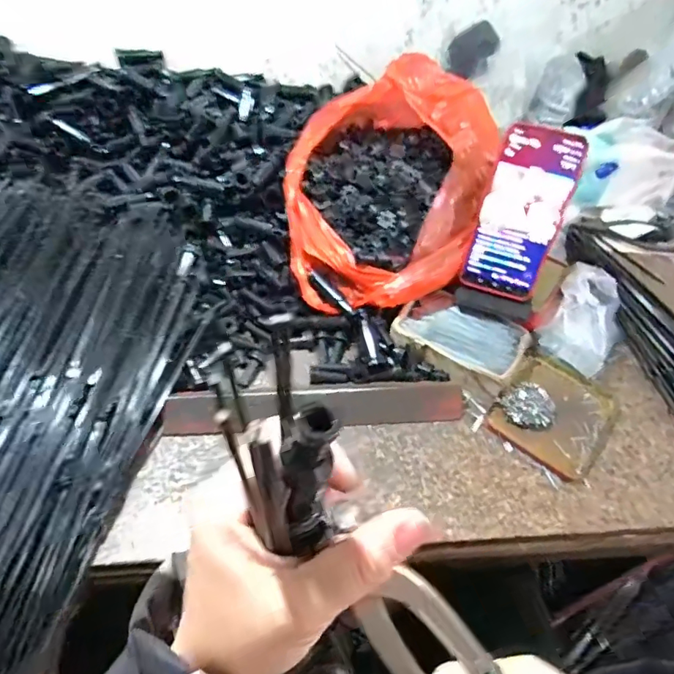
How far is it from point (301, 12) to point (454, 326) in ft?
1.868

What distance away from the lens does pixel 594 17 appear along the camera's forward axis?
739mm

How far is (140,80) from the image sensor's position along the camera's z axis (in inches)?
26.87

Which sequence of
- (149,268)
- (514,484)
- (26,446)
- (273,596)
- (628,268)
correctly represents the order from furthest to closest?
(628,268), (149,268), (514,484), (26,446), (273,596)

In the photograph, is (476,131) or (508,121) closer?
(476,131)

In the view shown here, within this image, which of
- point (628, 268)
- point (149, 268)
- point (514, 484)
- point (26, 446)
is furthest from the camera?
point (628, 268)

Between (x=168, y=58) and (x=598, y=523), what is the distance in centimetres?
85.9

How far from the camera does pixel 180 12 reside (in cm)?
75.4

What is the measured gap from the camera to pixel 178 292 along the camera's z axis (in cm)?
51.1

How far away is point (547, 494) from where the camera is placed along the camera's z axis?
45.0cm

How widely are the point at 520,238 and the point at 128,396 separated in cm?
41.4

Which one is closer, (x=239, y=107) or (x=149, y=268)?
(x=149, y=268)

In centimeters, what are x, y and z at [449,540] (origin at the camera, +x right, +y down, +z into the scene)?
(9.5, 17.3, 41.7)

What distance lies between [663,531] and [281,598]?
1.361 feet

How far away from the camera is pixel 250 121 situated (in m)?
0.680

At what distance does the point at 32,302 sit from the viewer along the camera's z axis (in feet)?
1.486

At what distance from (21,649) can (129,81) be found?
2.188 feet

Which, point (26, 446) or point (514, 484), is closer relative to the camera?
point (26, 446)

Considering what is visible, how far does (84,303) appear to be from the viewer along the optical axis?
1.552 feet

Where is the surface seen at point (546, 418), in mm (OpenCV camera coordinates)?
(208, 81, 494)

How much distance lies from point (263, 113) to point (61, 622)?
63.0 centimetres

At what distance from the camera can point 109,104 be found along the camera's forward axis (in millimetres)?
661

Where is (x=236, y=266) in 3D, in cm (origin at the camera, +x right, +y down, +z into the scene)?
(-11.4, -7.9, 55.2)
